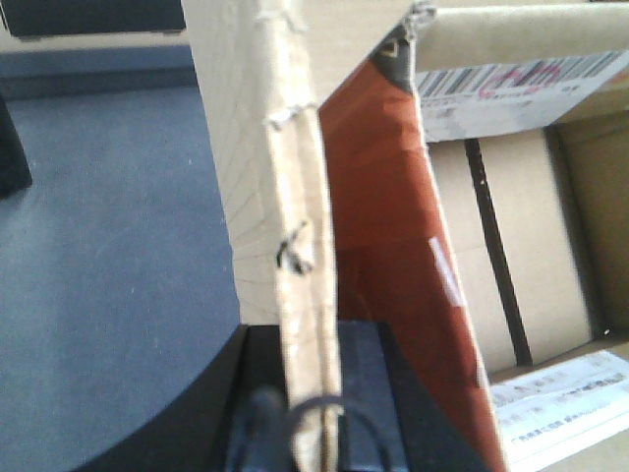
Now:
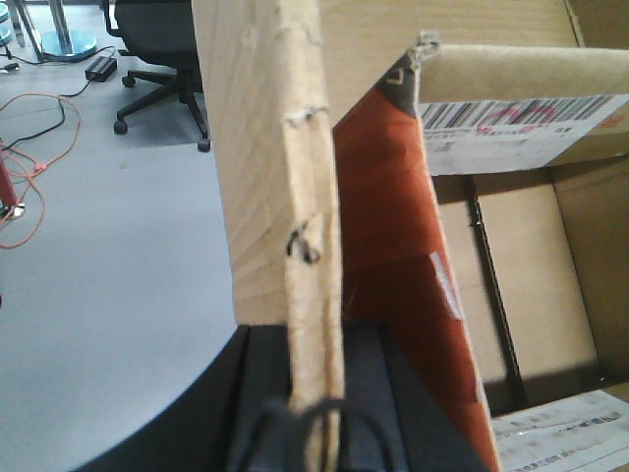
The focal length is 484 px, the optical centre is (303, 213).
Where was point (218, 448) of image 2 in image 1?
on the gripper
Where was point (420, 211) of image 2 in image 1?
[417, 192]
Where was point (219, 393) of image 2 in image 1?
on the gripper
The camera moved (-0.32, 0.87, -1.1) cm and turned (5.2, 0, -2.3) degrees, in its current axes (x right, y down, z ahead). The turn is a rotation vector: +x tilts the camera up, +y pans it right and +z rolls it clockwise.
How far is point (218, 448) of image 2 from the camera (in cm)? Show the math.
In image 1: it moves with the camera, so can't triangulate
Depth ≈ 6.8 cm
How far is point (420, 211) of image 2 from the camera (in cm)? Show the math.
In image 1: (417, 192)
Lens distortion: small
With the camera's turn undone = (417, 192) rotated by (-5.2, 0, 2.3) degrees = (417, 241)
Disparity in y = 241 − 211 = 30 px
Pixels from centre = 241 − 213 = 28 px
Depth = (focal length × move down − pixels from centre × move ahead) ÷ disparity = (484 × 0.87 − 28 × (-1.1)) ÷ 30 = (421.08 − (-30.8)) ÷ 30 = 451.88 ÷ 30 = 15.1 cm
